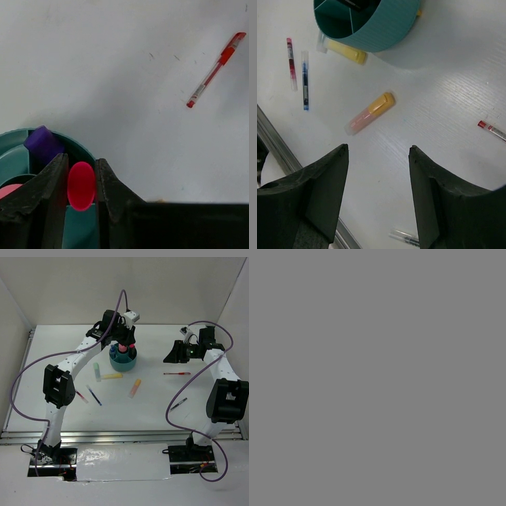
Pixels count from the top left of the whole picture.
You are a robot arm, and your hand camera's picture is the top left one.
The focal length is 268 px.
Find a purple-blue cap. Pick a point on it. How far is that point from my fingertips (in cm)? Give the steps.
Where the fingertips would meet: at (80, 162), depth ~ 14.9 cm
Purple-blue cap: at (41, 142), depth ~ 23.5 cm
Forward = object depth - fingertip depth = 23.5 - 14.9 = 8.6 cm
Right of the fingertips ~ -3.8 cm
Down from the fingertips ~ -0.8 cm
Total distance = sqrt(forward**2 + right**2 + down**2) = sqrt(8.6**2 + (-3.8)**2 + (-0.8)**2) = 9.4 cm
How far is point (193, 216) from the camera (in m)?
0.033
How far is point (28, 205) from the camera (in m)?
0.079
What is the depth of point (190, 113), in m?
0.371
